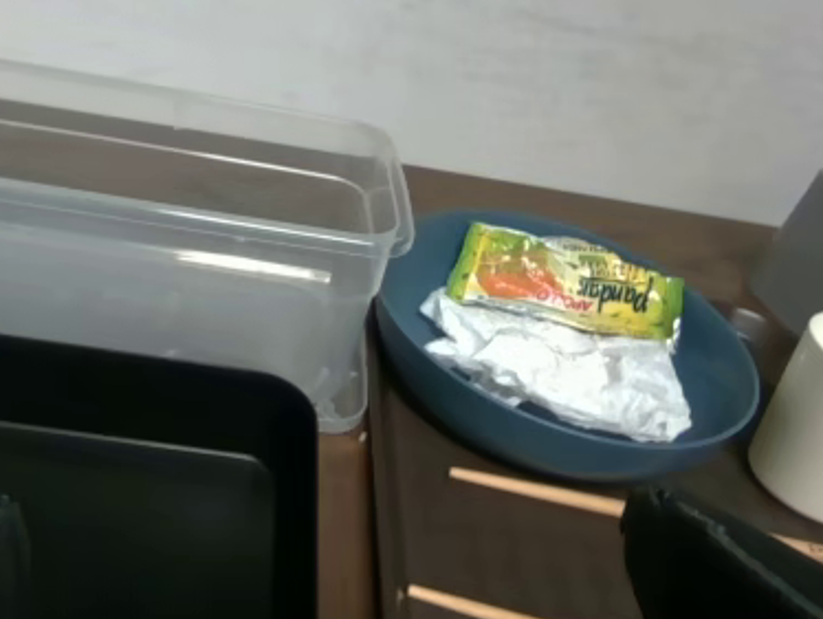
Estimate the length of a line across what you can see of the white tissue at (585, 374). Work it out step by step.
True size ≈ 12.6 cm
Edge pixels: (438, 340), (684, 398)
Size in the image = √((684 - 438)² + (398 - 340)²) = 253 px
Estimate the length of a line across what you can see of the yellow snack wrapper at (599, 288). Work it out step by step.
True size ≈ 13.1 cm
Edge pixels: (461, 256), (681, 308)
Size in the image = √((681 - 461)² + (308 - 256)²) = 226 px
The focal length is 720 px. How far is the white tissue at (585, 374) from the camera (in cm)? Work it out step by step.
Depth = focal length × true size / size in the image = 720 × 12.6 / 253 = 35.9 cm
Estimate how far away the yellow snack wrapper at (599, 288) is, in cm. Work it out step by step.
Depth = focal length × true size / size in the image = 720 × 13.1 / 226 = 41.7 cm
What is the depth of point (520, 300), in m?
0.437
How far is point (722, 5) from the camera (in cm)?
57.0
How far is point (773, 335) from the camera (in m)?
0.497
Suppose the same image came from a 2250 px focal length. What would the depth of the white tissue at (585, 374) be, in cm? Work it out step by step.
Depth = focal length × true size / size in the image = 2250 × 12.6 / 253 = 112.1 cm
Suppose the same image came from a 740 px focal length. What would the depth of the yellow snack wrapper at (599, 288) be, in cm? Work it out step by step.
Depth = focal length × true size / size in the image = 740 × 13.1 / 226 = 42.9 cm
